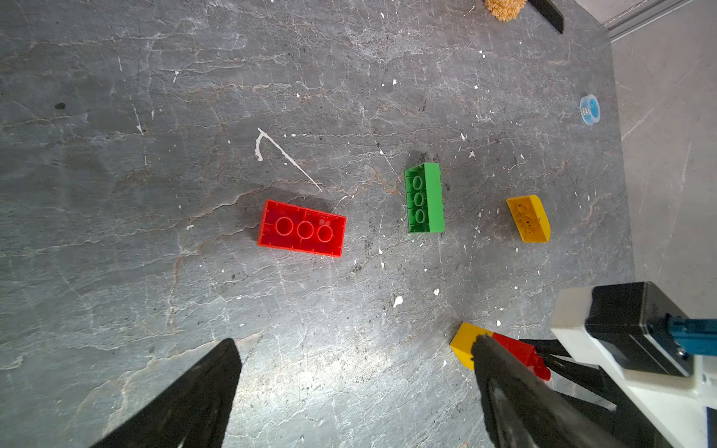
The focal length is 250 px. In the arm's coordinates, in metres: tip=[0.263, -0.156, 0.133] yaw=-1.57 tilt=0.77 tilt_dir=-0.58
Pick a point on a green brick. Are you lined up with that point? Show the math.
Green brick: at (424, 190)
Spot straight below the gripper: (287, 303)
Offset right in the image ≈ 0.125 m
Offset up in the image ≈ 0.095 m
Image right, in the arm's axes = (cos(yaw), sin(yaw)) = (cos(-1.57), sin(-1.57)) = (0.001, -1.000)
Image up, in the arm's axes = (-sin(yaw), cos(yaw)) = (1.000, 0.001)
Move = offset right × image right + offset up × image up = 0.125 × (0.001, -1.000) + 0.095 × (1.000, 0.001) = (0.095, -0.125) m
Target = tip + move = (0.263, -0.156) + (0.095, -0.125) = (0.358, -0.281) m
Length of the move = √(0.095² + (-0.125)²) = 0.157 m
Lined up (within 0.02 m)? 0.157 ≥ 0.02, so no
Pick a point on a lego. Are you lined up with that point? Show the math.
Lego: at (300, 229)
Spot straight below the gripper: (287, 303)
Offset right in the image ≈ 0.004 m
Offset up in the image ≈ 0.055 m
Image right, in the arm's axes = (cos(yaw), sin(yaw)) = (cos(-1.57), sin(-1.57)) = (0.001, -1.000)
Image up, in the arm's axes = (-sin(yaw), cos(yaw)) = (1.000, 0.001)
Move = offset right × image right + offset up × image up = 0.004 × (0.001, -1.000) + 0.055 × (1.000, 0.001) = (0.055, -0.004) m
Target = tip + move = (0.263, -0.156) + (0.055, -0.004) = (0.318, -0.160) m
Length of the move = √(0.055² + (-0.004)²) = 0.055 m
Lined up (within 0.02 m)? 0.055 ≥ 0.02, so no
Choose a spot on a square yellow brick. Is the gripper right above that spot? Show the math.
Square yellow brick: at (526, 206)
Spot straight below the gripper: (287, 303)
Offset right in the image ≈ 0.302 m
Offset up in the image ≈ 0.094 m
Image right, in the arm's axes = (cos(yaw), sin(yaw)) = (cos(-1.57), sin(-1.57)) = (0.001, -1.000)
Image up, in the arm's axes = (-sin(yaw), cos(yaw)) = (1.000, 0.001)
Move = offset right × image right + offset up × image up = 0.302 × (0.001, -1.000) + 0.094 × (1.000, 0.001) = (0.094, -0.302) m
Target = tip + move = (0.263, -0.156) + (0.094, -0.302) = (0.357, -0.458) m
Length of the move = √(0.094² + (-0.302)²) = 0.316 m
Lined up (within 0.02 m)? 0.316 ≥ 0.02, so no
